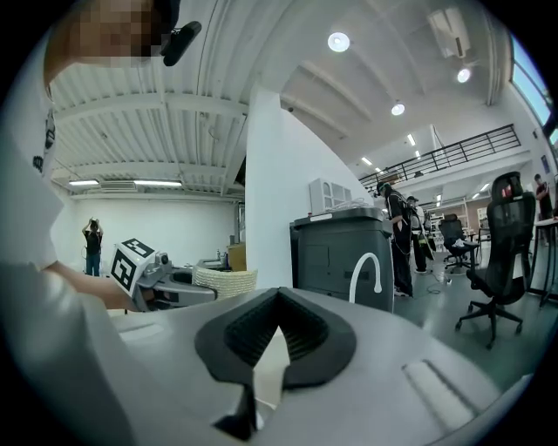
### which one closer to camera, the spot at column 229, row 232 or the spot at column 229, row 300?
the spot at column 229, row 300

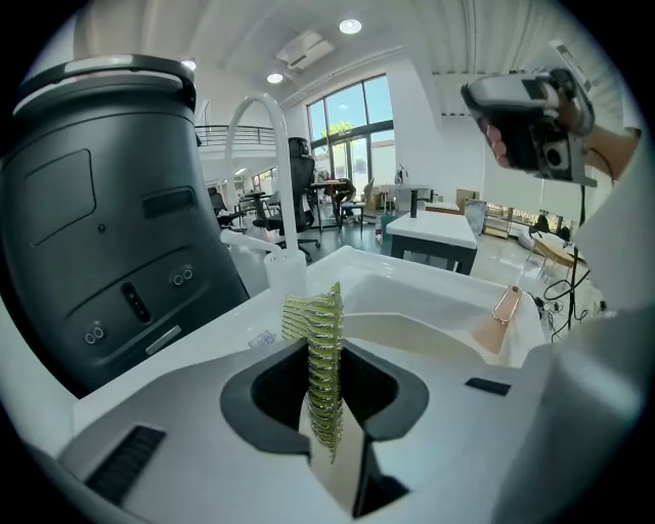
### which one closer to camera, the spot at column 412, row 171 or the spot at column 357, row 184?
the spot at column 412, row 171

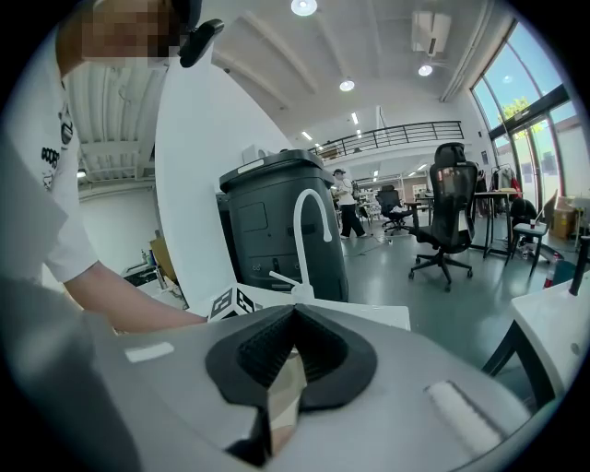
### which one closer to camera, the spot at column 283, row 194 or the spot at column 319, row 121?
the spot at column 283, row 194

